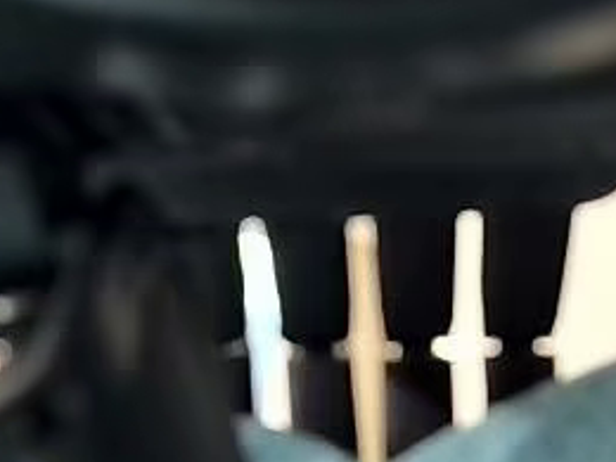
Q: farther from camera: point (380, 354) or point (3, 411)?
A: point (380, 354)
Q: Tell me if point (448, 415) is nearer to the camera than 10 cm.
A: no
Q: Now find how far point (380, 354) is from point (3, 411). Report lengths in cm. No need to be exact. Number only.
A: 10
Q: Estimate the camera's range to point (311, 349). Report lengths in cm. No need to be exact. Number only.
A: 15
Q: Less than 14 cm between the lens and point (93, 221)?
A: yes
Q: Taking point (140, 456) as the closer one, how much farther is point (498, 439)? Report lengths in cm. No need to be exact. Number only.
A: 3
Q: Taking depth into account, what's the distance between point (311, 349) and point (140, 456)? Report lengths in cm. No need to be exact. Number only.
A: 9
